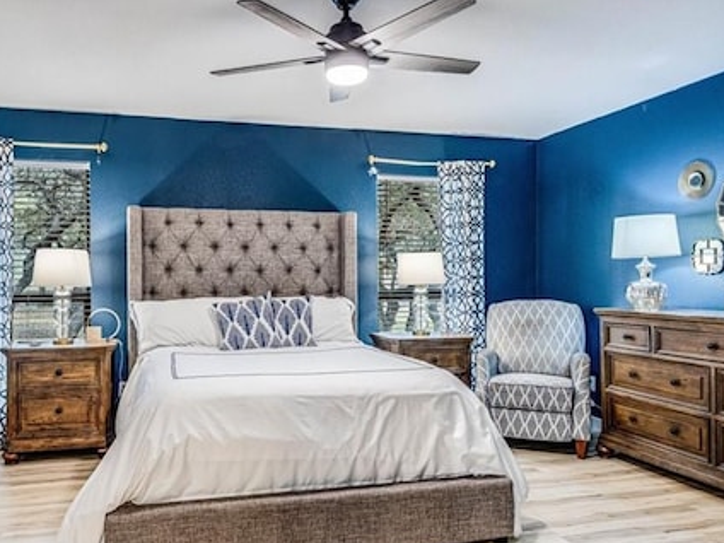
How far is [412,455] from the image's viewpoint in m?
2.51

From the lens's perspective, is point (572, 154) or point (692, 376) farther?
point (572, 154)

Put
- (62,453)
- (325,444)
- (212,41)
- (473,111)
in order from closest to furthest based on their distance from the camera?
(325,444)
(212,41)
(62,453)
(473,111)

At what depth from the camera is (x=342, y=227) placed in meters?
4.74

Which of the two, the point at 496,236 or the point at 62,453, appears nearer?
the point at 62,453

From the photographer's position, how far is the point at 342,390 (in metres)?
2.48

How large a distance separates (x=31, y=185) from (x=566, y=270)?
13.9 feet

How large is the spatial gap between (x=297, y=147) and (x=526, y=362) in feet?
7.81

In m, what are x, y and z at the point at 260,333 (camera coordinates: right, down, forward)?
(-0.64, 0.39, 3.72)

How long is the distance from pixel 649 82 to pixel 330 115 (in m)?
2.09

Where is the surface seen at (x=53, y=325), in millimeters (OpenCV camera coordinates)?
(-2246, 391, 4169)

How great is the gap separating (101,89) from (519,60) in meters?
2.56

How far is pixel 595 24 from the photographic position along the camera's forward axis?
3135 millimetres

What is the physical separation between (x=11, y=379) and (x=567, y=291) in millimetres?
4243

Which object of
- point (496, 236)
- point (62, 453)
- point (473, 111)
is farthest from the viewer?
point (496, 236)

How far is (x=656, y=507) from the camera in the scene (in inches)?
124

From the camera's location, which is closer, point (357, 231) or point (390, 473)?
point (390, 473)

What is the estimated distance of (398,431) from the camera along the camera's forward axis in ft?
8.21

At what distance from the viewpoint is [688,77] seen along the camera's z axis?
13.2 feet

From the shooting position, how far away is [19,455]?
140 inches

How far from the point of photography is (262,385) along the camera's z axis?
2.45 metres

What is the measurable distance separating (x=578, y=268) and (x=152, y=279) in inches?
132

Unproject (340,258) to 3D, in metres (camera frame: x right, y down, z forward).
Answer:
(-0.18, -0.10, 4.74)
